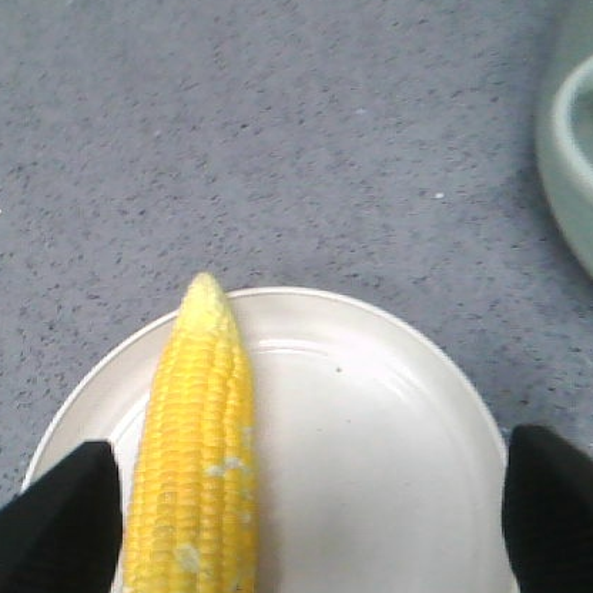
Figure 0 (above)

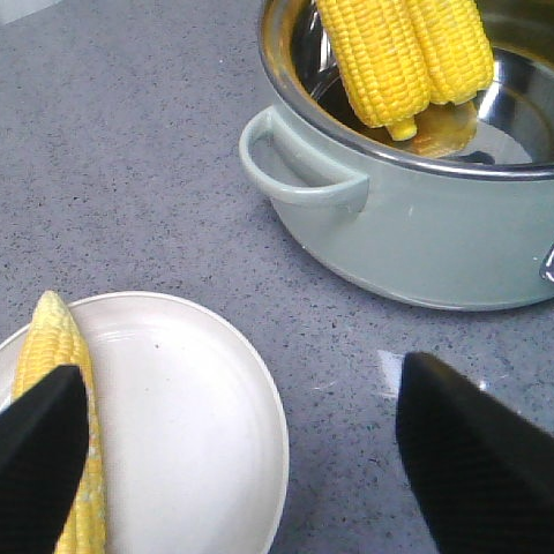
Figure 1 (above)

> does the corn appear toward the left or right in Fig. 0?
Left
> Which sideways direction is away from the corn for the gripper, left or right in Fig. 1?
Left
